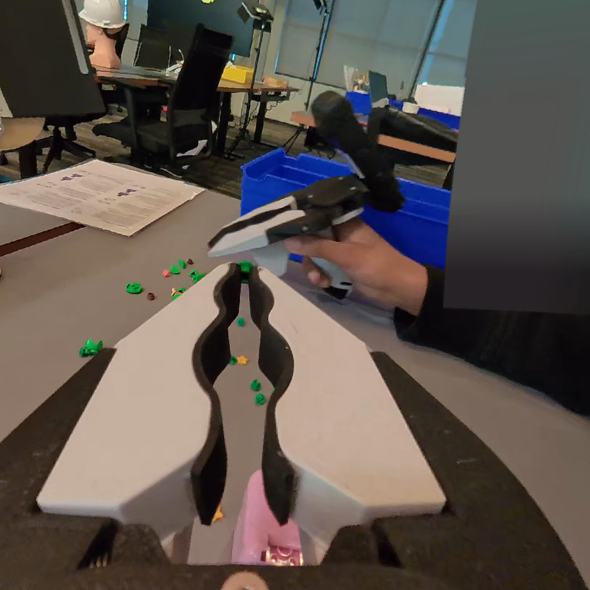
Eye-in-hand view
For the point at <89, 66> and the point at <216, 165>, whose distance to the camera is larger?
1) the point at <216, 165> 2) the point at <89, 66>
1
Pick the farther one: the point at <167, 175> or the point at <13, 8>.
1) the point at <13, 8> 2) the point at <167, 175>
2
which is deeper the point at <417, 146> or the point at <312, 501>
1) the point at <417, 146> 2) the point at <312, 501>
1
